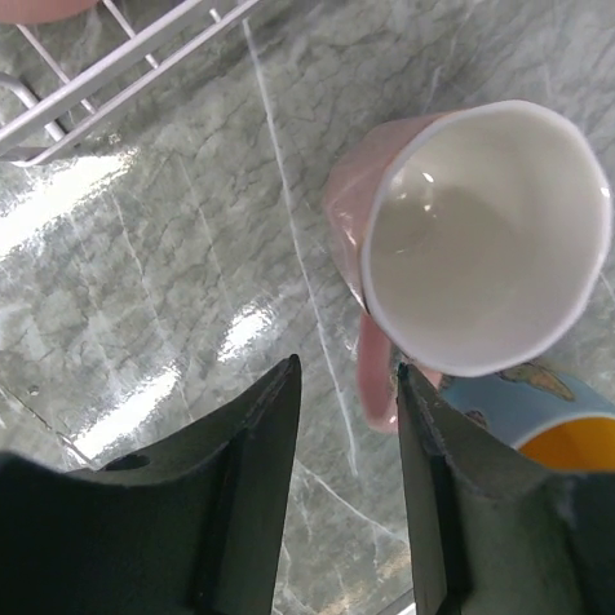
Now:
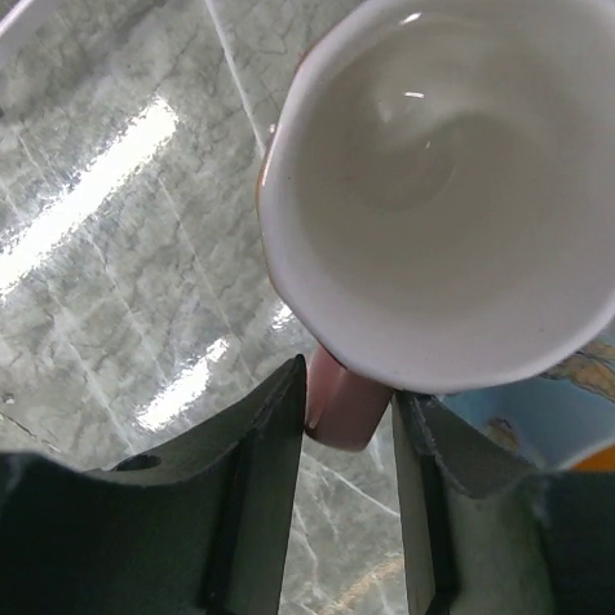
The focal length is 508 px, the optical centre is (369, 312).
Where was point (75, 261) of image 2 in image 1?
[117, 271]
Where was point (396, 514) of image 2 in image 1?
[365, 518]
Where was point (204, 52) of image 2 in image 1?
[251, 113]
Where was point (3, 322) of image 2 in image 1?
[42, 320]
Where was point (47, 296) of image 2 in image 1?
[86, 300]
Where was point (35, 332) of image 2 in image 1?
[70, 331]
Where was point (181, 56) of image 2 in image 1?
[232, 115]
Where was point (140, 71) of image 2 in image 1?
[197, 123]
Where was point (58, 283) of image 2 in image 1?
[98, 289]
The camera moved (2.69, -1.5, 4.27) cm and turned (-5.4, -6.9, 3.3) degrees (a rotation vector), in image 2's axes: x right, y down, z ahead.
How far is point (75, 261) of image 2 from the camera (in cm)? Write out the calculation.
Match in image 1: (117, 271)
Lens distortion: small
Without the rotation = (117, 271) rotated by (5.4, 6.9, -3.3) degrees = (184, 238)
Parallax in x = 184 − 75 = 109 px
Pixels from centre = 184 − 369 = -185 px
Depth = (focal length × move right − pixels from centre × move ahead) / parallax = (508 × 2.69 − (-185) × 4.27) / 109 = (1366.52 − (-789.95)) / 109 = 2156.47 / 109 = 19.8 cm
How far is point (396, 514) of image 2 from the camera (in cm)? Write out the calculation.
Match in image 1: (365, 518)
Lens distortion: small
Without the rotation = (365, 518) rotated by (5.4, 6.9, -3.3) degrees = (436, 464)
Parallax in y = 464 − 514 = -50 px
Pixels from centre = 464 − 312 = 152 px
Depth = (focal length × move down − pixels from centre × move ahead) / parallax = (508 × (-1.5) − 152 × 4.27) / (-50) = (-762 − 649.04) / (-50) = -1411.04 / (-50) = 28.2 cm
